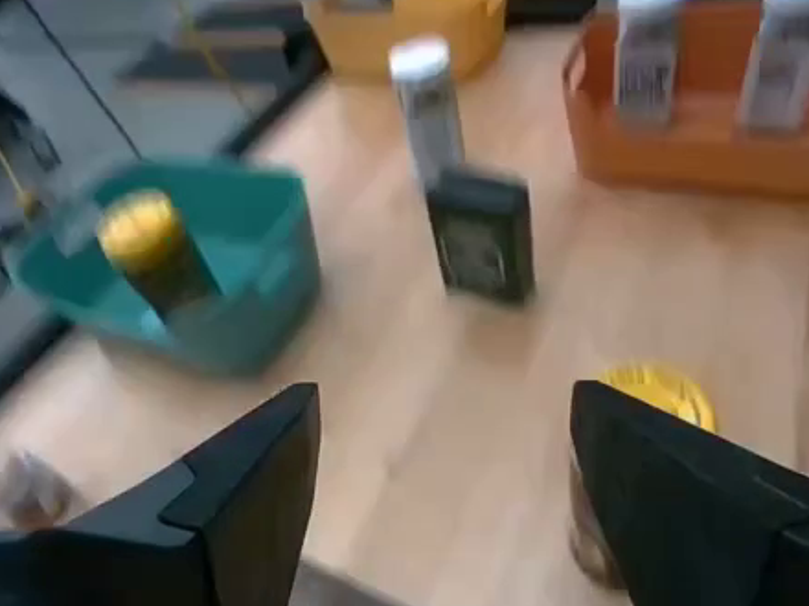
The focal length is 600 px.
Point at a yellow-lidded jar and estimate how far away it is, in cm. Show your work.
Location: (146, 245)
Opposite edges: (119, 270), (188, 235)
Apparent span = √((188 - 119)² + (270 - 235)²) = 77 px
True span ≈ 4.5 cm
Distance = focal length × true span / apparent span = 600 × 4.5 / 77 = 35.1 cm
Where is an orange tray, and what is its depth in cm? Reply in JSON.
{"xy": [705, 155], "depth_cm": 40.0}
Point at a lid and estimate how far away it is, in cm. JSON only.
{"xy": [653, 384], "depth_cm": 21.4}
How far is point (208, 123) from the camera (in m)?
2.614
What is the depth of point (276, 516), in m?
0.078
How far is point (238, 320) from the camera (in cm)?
36.3
